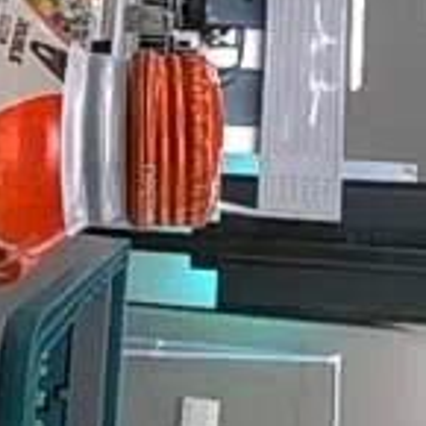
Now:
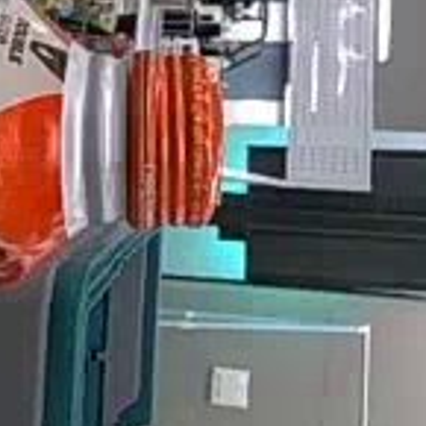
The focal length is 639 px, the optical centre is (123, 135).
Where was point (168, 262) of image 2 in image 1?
[137, 291]
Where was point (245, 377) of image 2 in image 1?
[215, 407]
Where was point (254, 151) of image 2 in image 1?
[227, 179]
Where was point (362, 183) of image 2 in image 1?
[333, 213]
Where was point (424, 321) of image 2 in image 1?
[394, 351]
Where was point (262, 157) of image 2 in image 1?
[235, 185]
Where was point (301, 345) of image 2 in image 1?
[272, 374]
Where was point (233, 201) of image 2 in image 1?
[208, 229]
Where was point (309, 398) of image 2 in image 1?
out of view
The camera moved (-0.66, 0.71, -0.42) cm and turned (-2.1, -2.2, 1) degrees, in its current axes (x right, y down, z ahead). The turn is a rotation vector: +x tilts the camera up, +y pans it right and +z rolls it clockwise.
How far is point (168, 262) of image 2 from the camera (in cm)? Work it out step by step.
In image 1: (137, 291)
Lens distortion: small
With the camera's turn undone = (137, 291) rotated by (2.1, 2.2, -1) degrees = (164, 266)
Shift in x = 164 − 168 = -4 px, too small to triangulate
Depth ≈ 228.9 cm
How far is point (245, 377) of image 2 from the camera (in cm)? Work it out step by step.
In image 1: (215, 407)
Lens distortion: small
With the camera's turn undone = (215, 407) rotated by (2.1, 2.2, -1) degrees = (243, 380)
Shift in y = 380 − 377 = 3 px, too small to triangulate
Depth ≈ 219.5 cm
